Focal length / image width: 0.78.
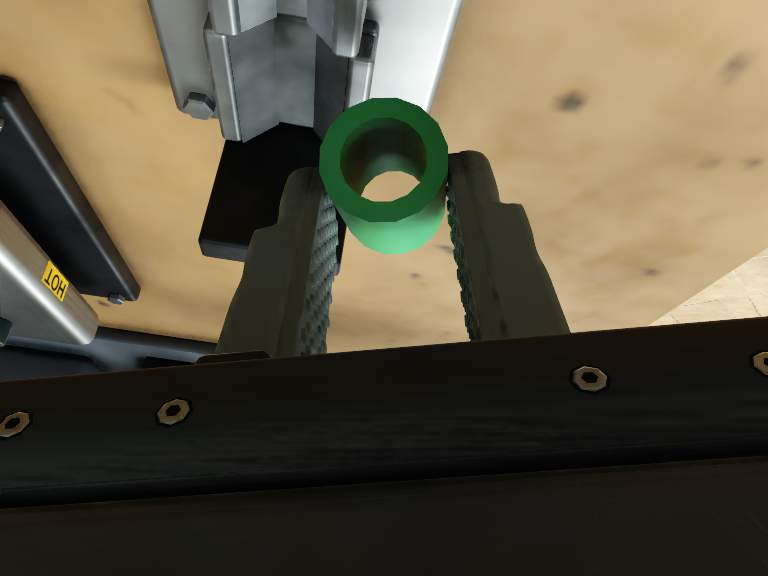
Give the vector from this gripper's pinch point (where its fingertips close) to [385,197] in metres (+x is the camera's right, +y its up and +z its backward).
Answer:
(-0.001, 0.020, -0.142)

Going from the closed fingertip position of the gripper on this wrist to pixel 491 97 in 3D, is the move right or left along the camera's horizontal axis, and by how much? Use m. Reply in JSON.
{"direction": "right", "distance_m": 0.040}

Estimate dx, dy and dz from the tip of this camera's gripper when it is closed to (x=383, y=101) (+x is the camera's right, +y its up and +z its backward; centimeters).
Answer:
(-0.2, 1.9, 1.8)

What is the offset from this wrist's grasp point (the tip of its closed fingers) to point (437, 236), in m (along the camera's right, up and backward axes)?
(0.028, 0.003, -0.172)

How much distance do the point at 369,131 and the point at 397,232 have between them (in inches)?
1.03

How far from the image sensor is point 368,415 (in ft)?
0.231

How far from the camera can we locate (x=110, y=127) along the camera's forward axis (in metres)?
0.277

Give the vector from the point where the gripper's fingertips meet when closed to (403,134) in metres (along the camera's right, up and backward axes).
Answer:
(0.003, 0.013, 0.010)

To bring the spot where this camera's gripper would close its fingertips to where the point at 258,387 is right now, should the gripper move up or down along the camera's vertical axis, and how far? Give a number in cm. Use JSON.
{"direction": "down", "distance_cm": 3.8}

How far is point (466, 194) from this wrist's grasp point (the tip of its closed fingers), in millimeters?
31

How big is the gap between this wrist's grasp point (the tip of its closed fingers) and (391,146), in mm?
13

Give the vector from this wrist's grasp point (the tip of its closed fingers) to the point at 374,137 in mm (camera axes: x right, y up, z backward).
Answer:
(-4, 13, 7)

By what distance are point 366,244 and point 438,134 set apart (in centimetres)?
4.5

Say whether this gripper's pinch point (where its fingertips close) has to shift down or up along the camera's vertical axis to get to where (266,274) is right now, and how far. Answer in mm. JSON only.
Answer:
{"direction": "down", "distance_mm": 23}

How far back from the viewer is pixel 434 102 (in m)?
0.238

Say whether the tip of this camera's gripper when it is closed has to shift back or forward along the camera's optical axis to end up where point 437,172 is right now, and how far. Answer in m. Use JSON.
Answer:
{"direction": "back", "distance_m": 0.021}

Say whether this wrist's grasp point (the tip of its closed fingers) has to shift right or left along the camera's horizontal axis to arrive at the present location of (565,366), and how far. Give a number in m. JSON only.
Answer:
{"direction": "right", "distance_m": 0.020}

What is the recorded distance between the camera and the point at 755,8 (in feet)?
0.608

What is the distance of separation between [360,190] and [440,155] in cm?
4.3

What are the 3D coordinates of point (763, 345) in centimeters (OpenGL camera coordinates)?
(4.5, -0.7, -7.2)
